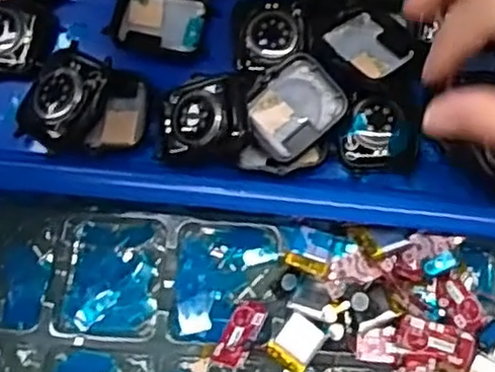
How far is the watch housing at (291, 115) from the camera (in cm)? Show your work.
Edge pixels: (257, 144), (332, 78)
True span ≈ 4.4 cm
Apparent span = √((332 - 257)² + (144 - 78)²) = 100 px
Focal length ≈ 690 px
Depth = focal length · true span / apparent span = 690 · 4.4 / 100 = 30.4 cm
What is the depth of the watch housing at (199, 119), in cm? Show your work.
Edge pixels: (160, 125), (248, 126)
True span ≈ 3.8 cm
Apparent span = √((248 - 160)² + (126 - 125)²) = 88 px
Depth = focal length · true span / apparent span = 690 · 3.8 / 88 = 29.8 cm
